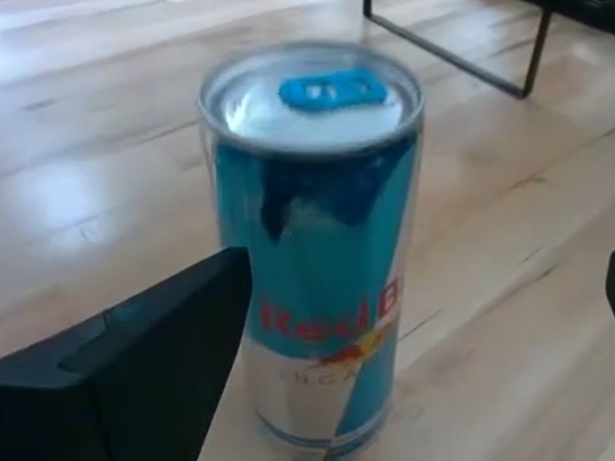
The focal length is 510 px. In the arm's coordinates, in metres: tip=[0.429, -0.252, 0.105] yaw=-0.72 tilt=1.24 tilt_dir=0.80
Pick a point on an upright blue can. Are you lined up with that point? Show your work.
Upright blue can: pixel (313, 234)
Spot straight below the gripper: below the picture
Offset right in the picture: about -0.027 m
Offset up in the picture: about 0.011 m
Picture right, in the arm's axes = (cos(yaw), sin(yaw)) = (cos(-0.72), sin(-0.72)) = (0.752, -0.659)
Picture up, in the arm's axes = (-sin(yaw), cos(yaw)) = (0.659, 0.752)
Move = offset right * picture right + offset up * picture up = -0.027 * (0.752, -0.659) + 0.011 * (0.659, 0.752) = (-0.013, 0.026) m
Goal = tip + move = (0.429, -0.252) + (-0.013, 0.026) = (0.416, -0.226) m
Length of the move = sqrt((-0.013)^2 + 0.026^2) = 0.029 m
Lined up (within 0.02 m)? 0.029 >= 0.02, so no
